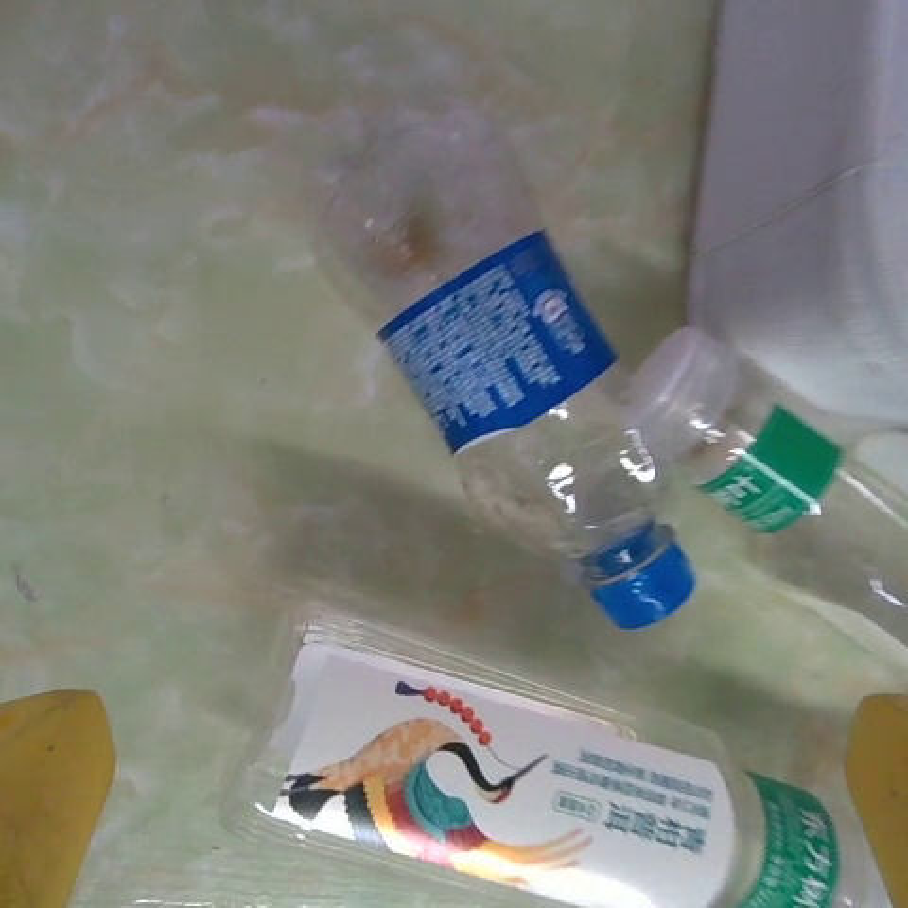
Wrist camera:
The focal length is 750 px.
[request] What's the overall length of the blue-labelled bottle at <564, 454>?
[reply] My estimate is 178 mm.
